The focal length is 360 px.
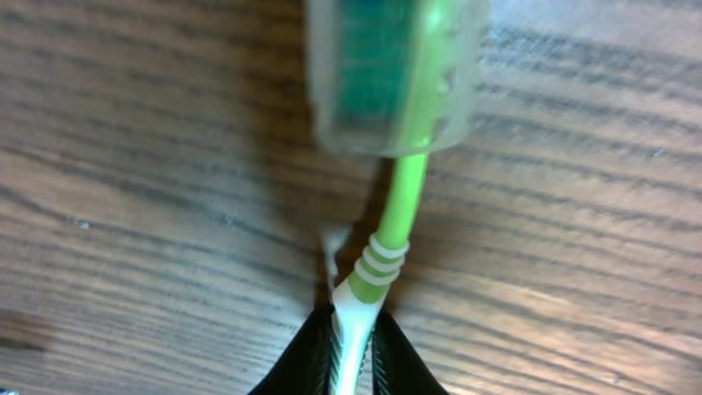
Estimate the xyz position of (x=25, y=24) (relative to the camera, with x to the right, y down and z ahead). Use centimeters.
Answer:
(-5.7, -3.0, 6.1)

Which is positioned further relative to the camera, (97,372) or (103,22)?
(97,372)

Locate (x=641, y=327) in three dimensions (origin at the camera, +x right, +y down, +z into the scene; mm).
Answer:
(79, 35, 96)

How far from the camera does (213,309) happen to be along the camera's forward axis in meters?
0.09

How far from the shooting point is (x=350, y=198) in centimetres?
7.8

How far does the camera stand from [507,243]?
83mm

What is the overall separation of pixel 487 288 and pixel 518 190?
28mm

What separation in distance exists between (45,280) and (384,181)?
8.8 cm

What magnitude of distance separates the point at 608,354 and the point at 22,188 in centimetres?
15.5

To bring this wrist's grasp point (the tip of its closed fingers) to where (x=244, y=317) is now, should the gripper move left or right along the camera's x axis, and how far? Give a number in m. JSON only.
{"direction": "left", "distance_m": 0.028}

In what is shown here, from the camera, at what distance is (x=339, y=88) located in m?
0.07

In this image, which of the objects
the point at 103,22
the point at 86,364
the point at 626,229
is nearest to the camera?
the point at 103,22

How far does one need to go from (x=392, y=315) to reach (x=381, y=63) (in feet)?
0.21

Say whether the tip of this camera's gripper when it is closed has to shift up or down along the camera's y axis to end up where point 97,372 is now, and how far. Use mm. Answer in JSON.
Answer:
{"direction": "down", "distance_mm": 18}

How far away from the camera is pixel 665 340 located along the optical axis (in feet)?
0.32

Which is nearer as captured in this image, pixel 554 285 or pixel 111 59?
pixel 111 59

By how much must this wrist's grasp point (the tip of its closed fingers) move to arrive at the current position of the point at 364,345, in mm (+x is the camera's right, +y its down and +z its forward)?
(4, 5, -2)

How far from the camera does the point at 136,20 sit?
0.06m

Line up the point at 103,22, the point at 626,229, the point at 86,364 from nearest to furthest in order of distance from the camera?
the point at 103,22 < the point at 626,229 < the point at 86,364

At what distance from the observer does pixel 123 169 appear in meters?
0.07

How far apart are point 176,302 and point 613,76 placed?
0.11 meters

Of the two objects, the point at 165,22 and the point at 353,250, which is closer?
the point at 165,22

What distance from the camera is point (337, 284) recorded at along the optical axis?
0.291ft

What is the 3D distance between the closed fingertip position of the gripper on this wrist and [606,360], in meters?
0.08

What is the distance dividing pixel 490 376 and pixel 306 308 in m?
0.06

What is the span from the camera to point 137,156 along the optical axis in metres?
0.07

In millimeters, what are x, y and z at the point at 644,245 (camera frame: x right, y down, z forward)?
(69, 11, 84)
